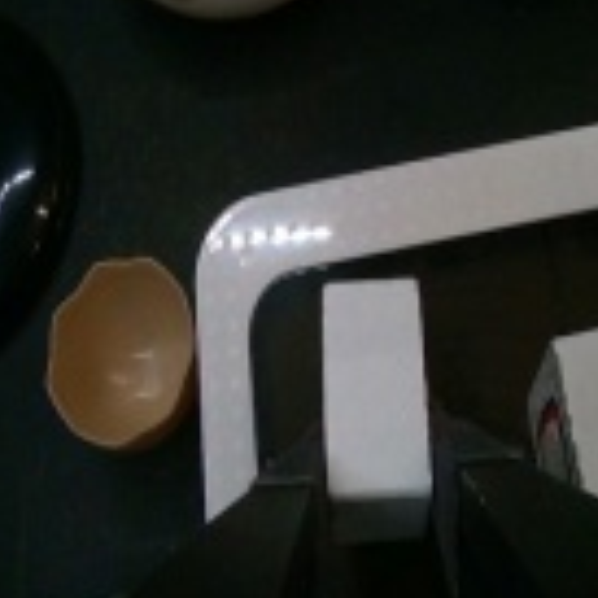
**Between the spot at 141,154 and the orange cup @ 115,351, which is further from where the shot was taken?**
the spot at 141,154

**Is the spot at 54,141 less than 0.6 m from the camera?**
yes

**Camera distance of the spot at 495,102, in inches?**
approx. 9.5 in

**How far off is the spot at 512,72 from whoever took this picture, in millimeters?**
approx. 244 mm

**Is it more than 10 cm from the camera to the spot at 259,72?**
yes

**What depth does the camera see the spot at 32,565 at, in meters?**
approx. 0.216 m

